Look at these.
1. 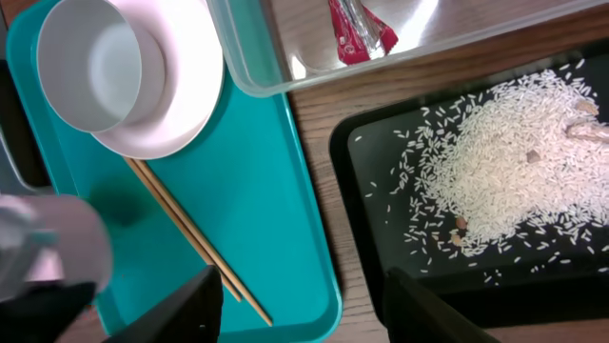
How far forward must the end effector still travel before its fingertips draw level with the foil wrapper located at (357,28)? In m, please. 0.187
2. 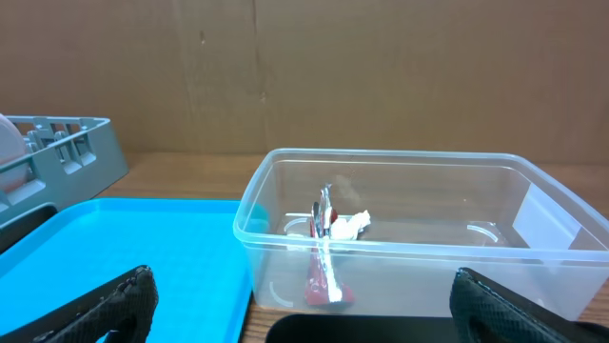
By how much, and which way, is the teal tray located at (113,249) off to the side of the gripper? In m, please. 0.237 left
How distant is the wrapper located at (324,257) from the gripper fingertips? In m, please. 0.162
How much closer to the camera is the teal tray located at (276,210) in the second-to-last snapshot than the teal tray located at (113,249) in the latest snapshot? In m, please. 0.076
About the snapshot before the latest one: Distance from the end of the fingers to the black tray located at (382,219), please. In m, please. 0.202
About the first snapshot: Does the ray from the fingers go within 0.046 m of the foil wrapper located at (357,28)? no
